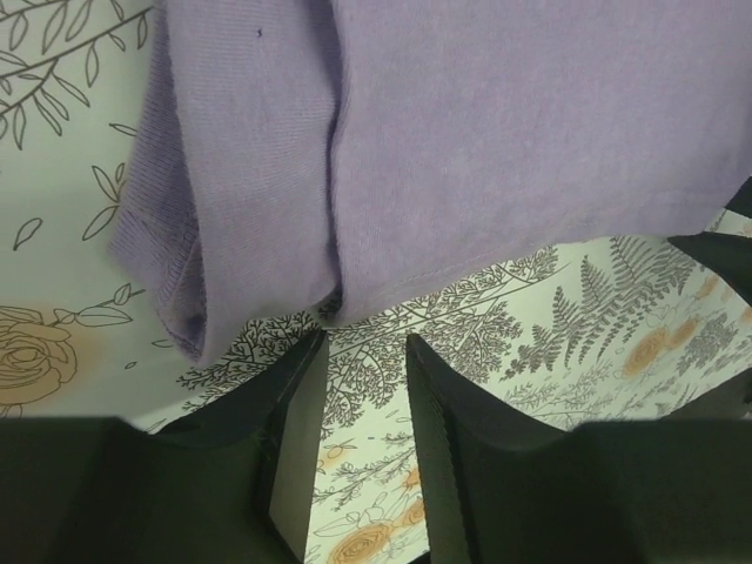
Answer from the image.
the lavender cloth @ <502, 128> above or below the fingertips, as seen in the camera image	above
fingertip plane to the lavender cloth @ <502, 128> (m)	0.030
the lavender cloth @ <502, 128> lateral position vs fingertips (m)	0.037 right
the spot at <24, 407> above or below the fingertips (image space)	below
